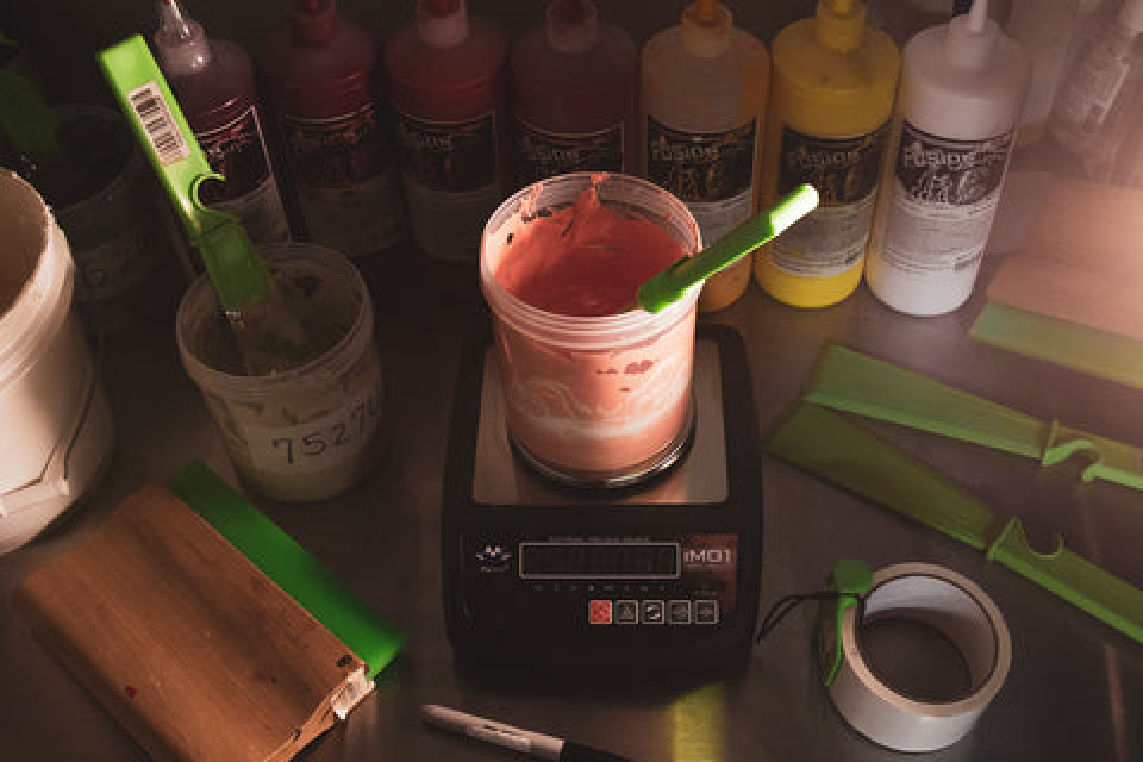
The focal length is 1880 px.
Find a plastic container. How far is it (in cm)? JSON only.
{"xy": [594, 360], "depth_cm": 109.2}
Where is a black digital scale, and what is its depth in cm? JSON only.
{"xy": [606, 541], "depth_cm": 117.4}
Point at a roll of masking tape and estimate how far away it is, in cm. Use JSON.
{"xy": [944, 617], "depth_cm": 119.8}
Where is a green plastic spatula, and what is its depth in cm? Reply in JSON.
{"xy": [198, 220], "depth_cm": 118.6}
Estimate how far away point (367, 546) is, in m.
1.289
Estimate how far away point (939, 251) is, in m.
1.320
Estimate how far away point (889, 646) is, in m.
1.208
